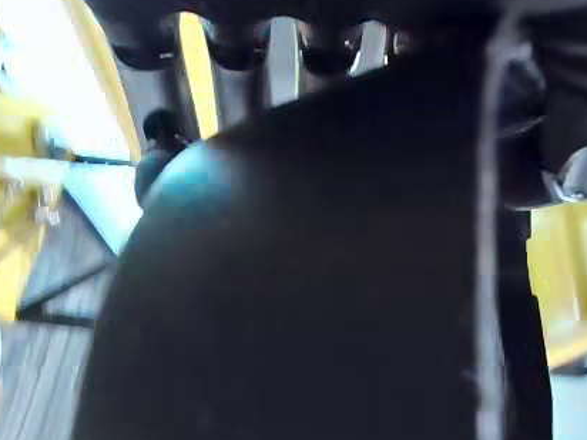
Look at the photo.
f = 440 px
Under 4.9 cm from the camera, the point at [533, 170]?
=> No.
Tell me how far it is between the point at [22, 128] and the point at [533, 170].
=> As the crow flies, the point at [22, 128] to the point at [533, 170] is 97.1 cm.
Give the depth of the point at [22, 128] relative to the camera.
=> In this image, the depth of the point at [22, 128] is roughly 87.3 cm.
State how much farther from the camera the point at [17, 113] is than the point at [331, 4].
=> The extra depth of the point at [17, 113] over the point at [331, 4] is 79.2 cm.
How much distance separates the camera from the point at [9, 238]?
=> From the viewpoint of this photo, the point at [9, 238] is 84.0 cm away.
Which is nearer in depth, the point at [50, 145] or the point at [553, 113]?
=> Between the point at [50, 145] and the point at [553, 113], the one more in the foreground is the point at [553, 113].
